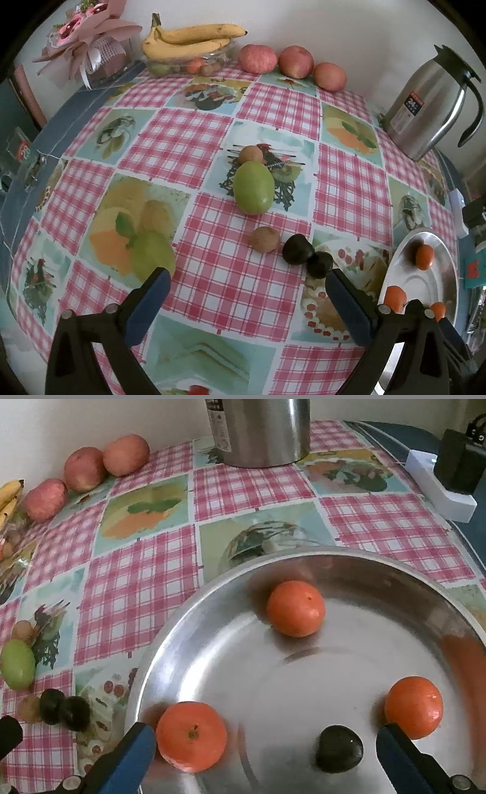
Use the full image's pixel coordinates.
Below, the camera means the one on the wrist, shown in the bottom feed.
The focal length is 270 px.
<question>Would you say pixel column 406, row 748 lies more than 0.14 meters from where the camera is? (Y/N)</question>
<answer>N.</answer>
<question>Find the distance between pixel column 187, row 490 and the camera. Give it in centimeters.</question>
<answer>About 30 centimeters.</answer>
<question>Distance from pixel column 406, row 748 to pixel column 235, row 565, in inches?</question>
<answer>About 7 inches.</answer>
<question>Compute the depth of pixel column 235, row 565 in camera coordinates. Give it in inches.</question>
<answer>About 9 inches.</answer>
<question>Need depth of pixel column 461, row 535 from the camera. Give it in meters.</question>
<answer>About 0.22 meters.</answer>
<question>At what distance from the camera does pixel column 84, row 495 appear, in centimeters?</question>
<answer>About 38 centimeters.</answer>
